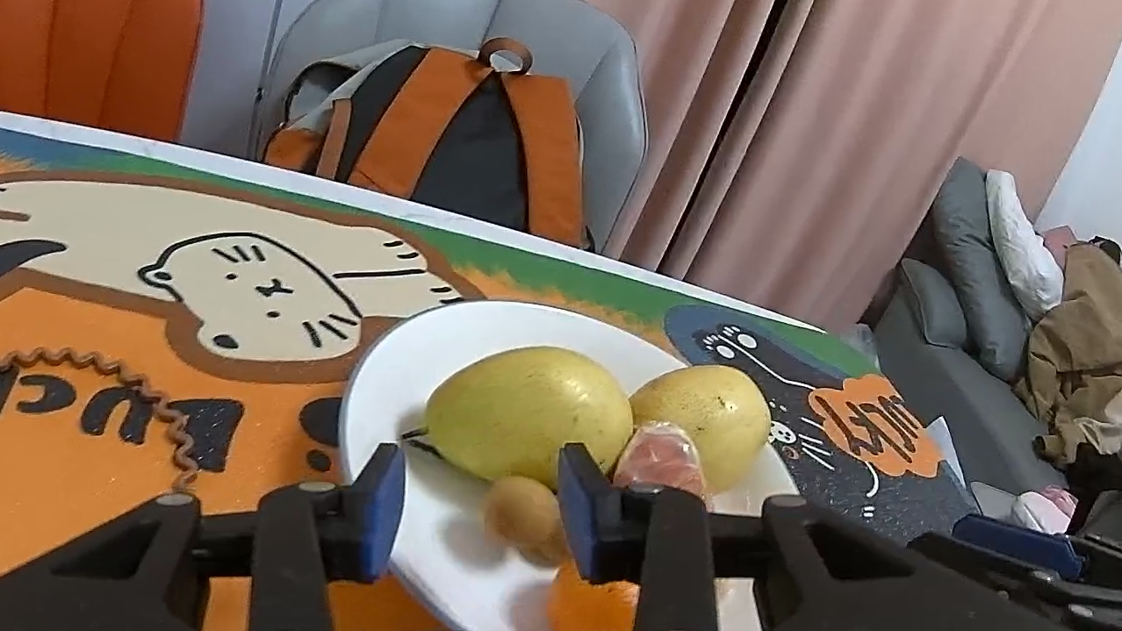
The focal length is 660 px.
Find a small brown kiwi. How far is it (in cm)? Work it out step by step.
Position in the image: (522, 508)
Edges: (514, 545), (548, 488)
Size in pixels = sqrt((548 - 514)**2 + (545 - 488)**2) = 66 px
Real size ~ 2.3 cm
Depth = focal length * real size / size in pixels = 660 * 2.3 / 66 = 23.0 cm
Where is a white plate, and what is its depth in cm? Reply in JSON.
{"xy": [469, 579], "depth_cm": 21.4}
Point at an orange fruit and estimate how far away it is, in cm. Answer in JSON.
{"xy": [580, 607], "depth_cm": 19.4}
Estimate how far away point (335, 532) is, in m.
0.10
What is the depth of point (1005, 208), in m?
1.62
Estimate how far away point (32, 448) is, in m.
0.20
